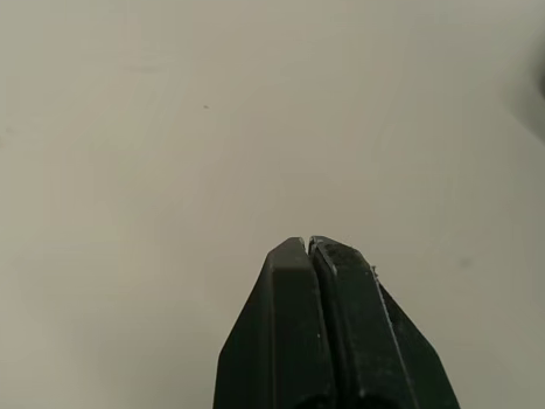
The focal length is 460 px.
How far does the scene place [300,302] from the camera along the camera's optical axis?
0.068 m

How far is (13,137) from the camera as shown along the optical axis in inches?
6.34

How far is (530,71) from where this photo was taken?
191 mm

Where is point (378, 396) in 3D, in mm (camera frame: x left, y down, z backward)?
(-13, 24, -56)

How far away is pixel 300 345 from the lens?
0.202 feet

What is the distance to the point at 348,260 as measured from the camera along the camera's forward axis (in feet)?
0.251

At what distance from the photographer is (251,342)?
6.5 cm

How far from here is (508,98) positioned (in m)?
0.186

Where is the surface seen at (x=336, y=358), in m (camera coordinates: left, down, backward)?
(-0.009, 0.021, -0.061)

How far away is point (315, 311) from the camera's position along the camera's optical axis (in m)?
0.067

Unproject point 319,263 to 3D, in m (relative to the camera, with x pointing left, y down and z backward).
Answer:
(-0.008, 0.010, -0.078)

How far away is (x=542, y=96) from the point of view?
0.617 ft
